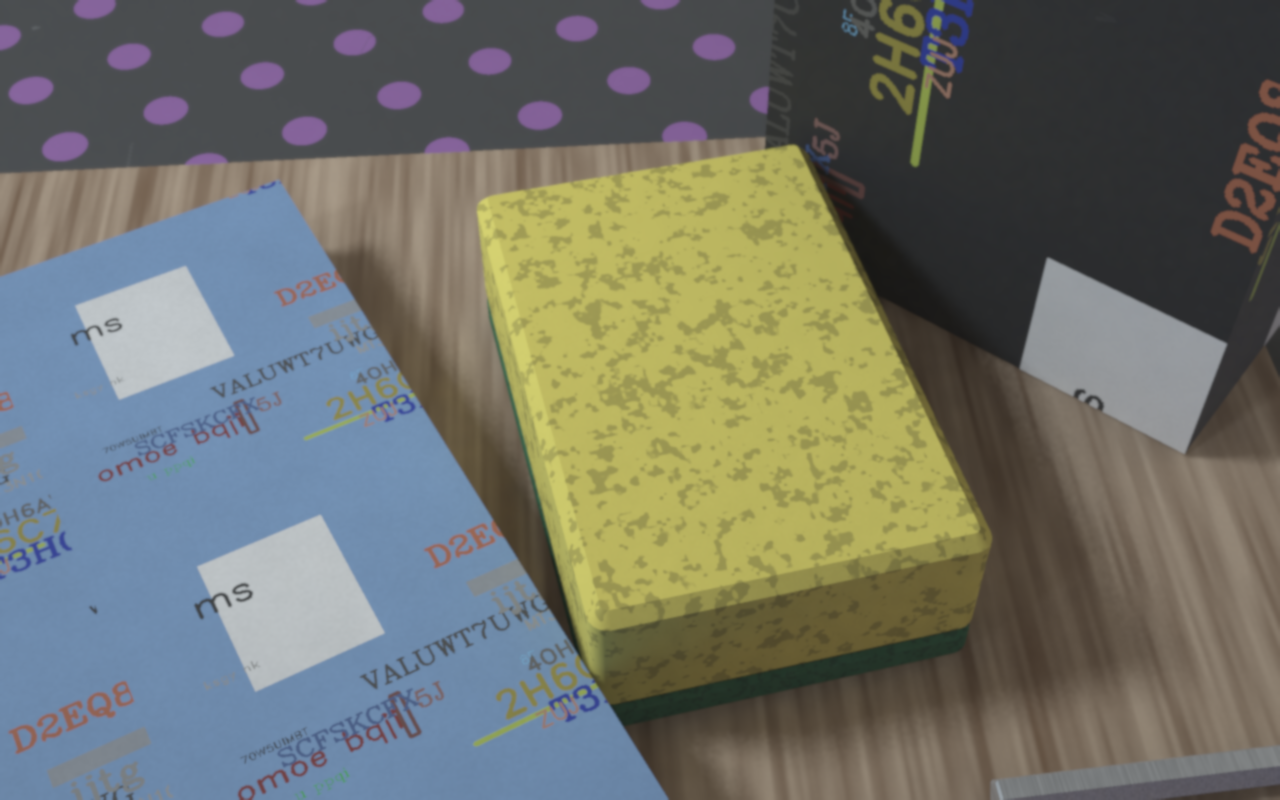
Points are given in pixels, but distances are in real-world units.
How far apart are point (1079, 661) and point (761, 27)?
17.1 cm

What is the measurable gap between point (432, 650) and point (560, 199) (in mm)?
84

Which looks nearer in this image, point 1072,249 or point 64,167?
point 1072,249

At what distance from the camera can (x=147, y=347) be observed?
0.28 meters

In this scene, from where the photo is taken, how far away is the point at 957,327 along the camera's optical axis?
0.971 feet

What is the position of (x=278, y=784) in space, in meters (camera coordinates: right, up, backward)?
(-0.049, -0.052, -0.222)

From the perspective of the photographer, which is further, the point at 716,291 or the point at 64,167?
the point at 64,167

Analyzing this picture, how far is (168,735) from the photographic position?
22.8 centimetres

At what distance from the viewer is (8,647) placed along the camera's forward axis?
0.778 feet

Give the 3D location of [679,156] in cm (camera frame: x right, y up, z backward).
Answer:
(0.8, 4.9, -33.2)

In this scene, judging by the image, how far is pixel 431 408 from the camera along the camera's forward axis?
288 mm

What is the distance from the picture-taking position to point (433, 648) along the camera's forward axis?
23.7 cm

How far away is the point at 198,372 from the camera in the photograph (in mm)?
273

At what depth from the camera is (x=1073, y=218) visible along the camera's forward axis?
263mm

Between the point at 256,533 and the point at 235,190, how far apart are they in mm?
101

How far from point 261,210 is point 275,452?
0.06 meters

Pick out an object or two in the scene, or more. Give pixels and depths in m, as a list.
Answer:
- sponge (723, 435): 0.245 m

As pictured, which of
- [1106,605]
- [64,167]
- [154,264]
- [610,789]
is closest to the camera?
[610,789]
